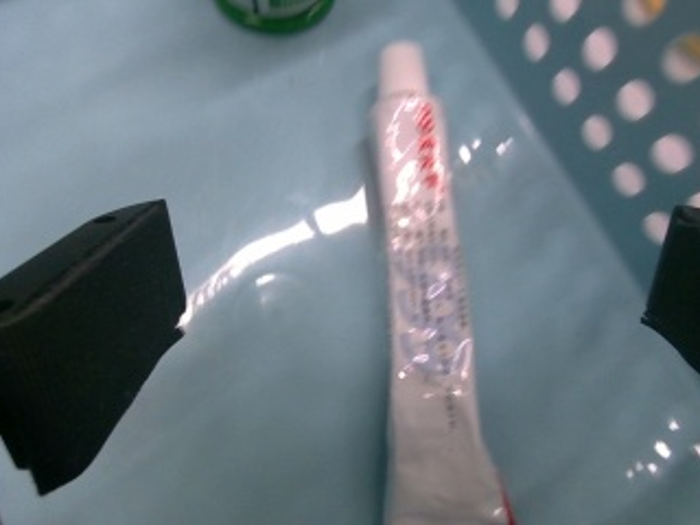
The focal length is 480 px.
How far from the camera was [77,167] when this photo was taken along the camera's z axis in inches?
5.51

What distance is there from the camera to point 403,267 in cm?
11.5

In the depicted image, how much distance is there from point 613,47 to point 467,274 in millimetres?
66

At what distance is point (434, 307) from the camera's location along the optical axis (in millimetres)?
113

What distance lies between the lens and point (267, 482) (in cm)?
12.5

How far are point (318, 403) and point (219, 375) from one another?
0.027 metres

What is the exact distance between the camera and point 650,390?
0.420ft

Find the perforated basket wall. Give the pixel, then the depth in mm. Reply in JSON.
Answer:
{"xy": [683, 121], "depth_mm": 97}

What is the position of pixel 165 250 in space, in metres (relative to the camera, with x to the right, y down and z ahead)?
(-0.031, -0.002, 0.083)

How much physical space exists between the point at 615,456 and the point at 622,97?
9.4 centimetres

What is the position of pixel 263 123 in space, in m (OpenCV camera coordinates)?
(-0.025, -0.041, 0.141)

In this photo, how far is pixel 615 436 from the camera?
4.95 inches

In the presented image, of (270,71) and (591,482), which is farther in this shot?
(270,71)

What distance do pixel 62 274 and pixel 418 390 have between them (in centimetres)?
7.7

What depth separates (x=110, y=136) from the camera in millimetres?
141

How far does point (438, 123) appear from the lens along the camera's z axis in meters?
0.120

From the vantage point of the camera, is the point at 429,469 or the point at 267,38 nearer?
the point at 429,469
